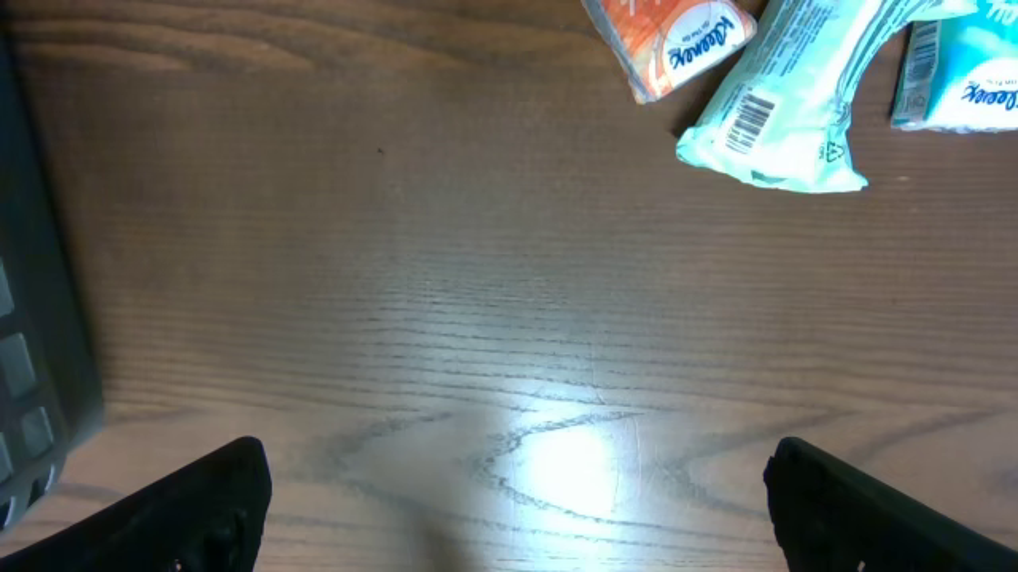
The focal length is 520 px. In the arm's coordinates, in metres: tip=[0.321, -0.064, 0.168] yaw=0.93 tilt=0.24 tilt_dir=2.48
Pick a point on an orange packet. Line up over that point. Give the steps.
Orange packet: pixel (670, 37)
Spot straight below the gripper: (509, 278)
Error right in the picture ≈ 0.065 m
Error up in the picture ≈ 0.108 m
Picture right, in the arm's axes = (cos(yaw), sin(yaw)) = (cos(0.93), sin(0.93)) = (0.598, 0.802)
Picture up, in the arm's axes = (-sin(yaw), cos(yaw)) = (-0.802, 0.598)
Move = error right · picture right + error up · picture up = 0.065 · (0.598, 0.802) + 0.108 · (-0.802, 0.598) = (-0.048, 0.117) m
Goal = tip + move = (0.321, -0.064) + (-0.048, 0.117) = (0.273, 0.053) m
Length of the move = √((-0.048)² + 0.117²) = 0.126 m
Lined up before the move (within 0.02 m)? 0.126 ≥ 0.02, so no
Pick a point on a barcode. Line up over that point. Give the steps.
Barcode: pixel (754, 108)
Spot straight below the gripper: (509, 278)
Error right in the picture ≈ 0.103 m
Error up in the picture ≈ 0.082 m
Picture right, in the arm's axes = (cos(yaw), sin(yaw)) = (cos(0.93), sin(0.93)) = (0.598, 0.802)
Picture up, in the arm's axes = (-sin(yaw), cos(yaw)) = (-0.802, 0.598)
Move = error right · picture right + error up · picture up = 0.103 · (0.598, 0.802) + 0.082 · (-0.802, 0.598) = (-0.004, 0.132) m
Goal = tip + move = (0.321, -0.064) + (-0.004, 0.132) = (0.317, 0.068) m
Length of the move = √((-0.004)² + 0.132²) = 0.132 m
Lined up before the move (within 0.02 m)? 0.132 ≥ 0.02, so no
